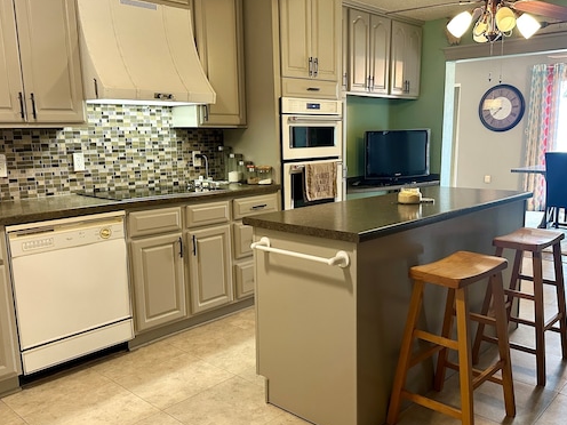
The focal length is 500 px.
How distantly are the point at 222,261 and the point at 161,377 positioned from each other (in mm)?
1005

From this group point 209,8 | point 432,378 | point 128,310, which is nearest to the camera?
point 432,378

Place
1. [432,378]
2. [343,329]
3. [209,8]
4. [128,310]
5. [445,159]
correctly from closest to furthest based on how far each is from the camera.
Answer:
[343,329] < [432,378] < [128,310] < [209,8] < [445,159]

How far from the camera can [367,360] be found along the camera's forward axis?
6.89 feet

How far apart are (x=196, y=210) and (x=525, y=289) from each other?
2.78m

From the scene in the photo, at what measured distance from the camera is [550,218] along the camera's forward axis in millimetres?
6645

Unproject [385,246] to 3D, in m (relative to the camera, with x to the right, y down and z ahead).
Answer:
(0.44, 0.15, 2.13)

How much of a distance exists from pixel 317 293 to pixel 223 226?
5.08 feet

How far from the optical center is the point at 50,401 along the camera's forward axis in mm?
2603

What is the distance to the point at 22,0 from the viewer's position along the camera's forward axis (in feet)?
9.50

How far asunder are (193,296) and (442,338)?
189cm

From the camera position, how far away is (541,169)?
626cm

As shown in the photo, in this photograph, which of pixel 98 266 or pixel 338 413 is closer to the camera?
pixel 338 413

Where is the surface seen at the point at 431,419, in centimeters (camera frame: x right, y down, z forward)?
(69, 97, 226)

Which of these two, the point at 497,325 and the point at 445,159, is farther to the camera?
the point at 445,159

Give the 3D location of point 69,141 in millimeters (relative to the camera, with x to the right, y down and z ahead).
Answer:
(-1404, -466, 3405)

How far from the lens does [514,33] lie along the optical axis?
194 inches

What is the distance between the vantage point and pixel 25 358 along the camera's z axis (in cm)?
270

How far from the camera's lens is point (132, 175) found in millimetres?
3747

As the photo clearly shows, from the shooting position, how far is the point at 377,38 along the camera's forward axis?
5185 millimetres

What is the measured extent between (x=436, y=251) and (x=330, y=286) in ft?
2.32

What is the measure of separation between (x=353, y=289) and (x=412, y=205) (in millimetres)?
855

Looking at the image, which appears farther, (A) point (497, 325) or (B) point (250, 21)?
(B) point (250, 21)
